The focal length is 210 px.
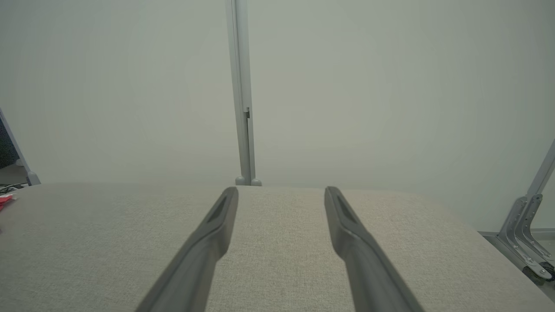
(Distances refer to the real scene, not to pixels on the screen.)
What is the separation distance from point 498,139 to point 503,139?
0.048ft

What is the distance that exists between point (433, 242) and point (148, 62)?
0.898 metres

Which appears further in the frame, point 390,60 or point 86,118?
point 86,118

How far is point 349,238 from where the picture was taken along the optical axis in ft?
0.261

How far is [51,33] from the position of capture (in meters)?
0.674

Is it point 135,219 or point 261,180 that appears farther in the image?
point 261,180

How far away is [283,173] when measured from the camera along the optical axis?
0.804m

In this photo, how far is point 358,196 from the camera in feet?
1.528

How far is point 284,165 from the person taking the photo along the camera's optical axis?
0.790m

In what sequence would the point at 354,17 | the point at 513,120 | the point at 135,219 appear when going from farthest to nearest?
the point at 513,120 > the point at 354,17 > the point at 135,219

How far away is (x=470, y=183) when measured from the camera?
0.729 m

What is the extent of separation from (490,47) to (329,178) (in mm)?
594

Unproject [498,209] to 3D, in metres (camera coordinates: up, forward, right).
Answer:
(-0.132, 0.752, 0.821)

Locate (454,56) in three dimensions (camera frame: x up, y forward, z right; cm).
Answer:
(33.2, 58.2, 50.5)

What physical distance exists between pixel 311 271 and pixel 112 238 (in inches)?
11.96

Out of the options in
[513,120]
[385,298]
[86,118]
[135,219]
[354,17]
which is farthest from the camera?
[86,118]

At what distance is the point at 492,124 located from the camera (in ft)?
2.098

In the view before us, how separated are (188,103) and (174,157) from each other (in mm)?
223

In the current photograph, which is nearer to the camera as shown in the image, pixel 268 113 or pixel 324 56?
pixel 324 56

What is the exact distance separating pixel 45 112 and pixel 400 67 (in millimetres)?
1284

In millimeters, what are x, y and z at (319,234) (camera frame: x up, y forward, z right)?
(-97, 336, 68)

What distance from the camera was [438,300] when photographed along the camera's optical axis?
0.238m

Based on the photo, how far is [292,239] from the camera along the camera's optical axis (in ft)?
1.059
